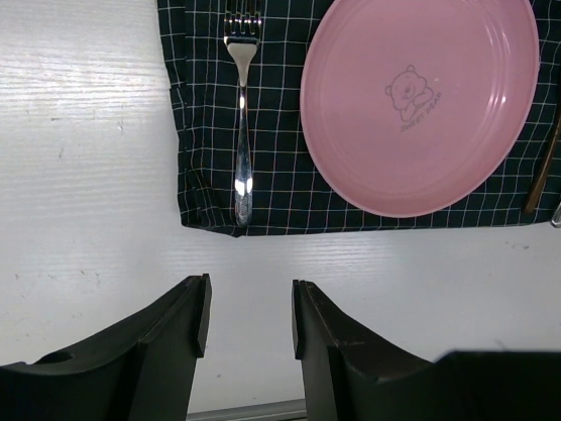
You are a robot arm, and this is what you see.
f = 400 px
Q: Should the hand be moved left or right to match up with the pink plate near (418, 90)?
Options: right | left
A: right
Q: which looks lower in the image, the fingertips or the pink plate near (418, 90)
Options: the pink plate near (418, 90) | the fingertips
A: the fingertips
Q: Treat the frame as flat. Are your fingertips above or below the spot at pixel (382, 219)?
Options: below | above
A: below
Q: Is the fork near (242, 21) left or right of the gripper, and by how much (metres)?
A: 0.011 metres left
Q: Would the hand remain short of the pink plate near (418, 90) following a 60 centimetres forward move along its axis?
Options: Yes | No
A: No
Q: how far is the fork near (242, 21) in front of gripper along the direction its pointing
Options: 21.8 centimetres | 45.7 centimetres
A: 21.8 centimetres
